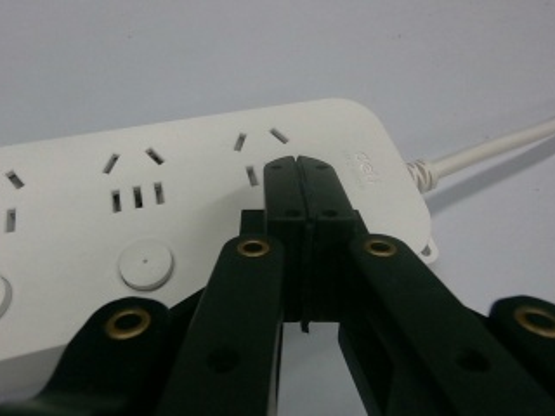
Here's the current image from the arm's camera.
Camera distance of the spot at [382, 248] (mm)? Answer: around 80 mm
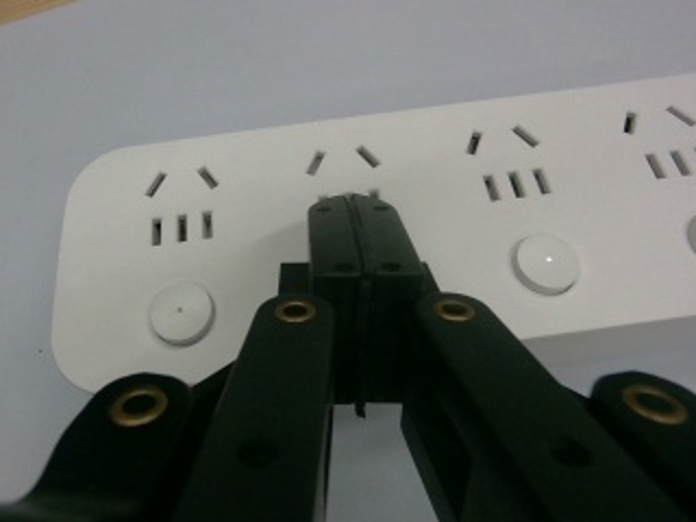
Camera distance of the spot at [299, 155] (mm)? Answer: around 124 mm
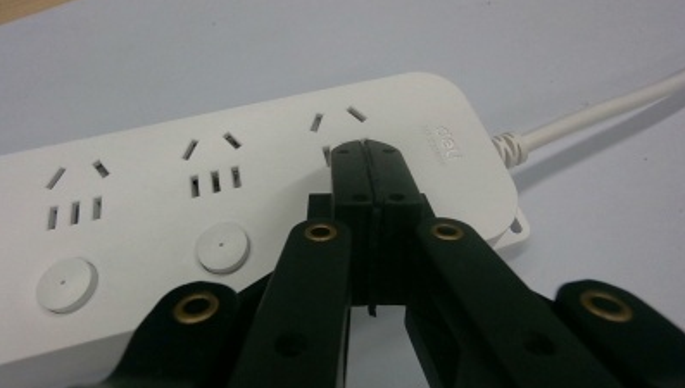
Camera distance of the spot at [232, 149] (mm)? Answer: around 120 mm
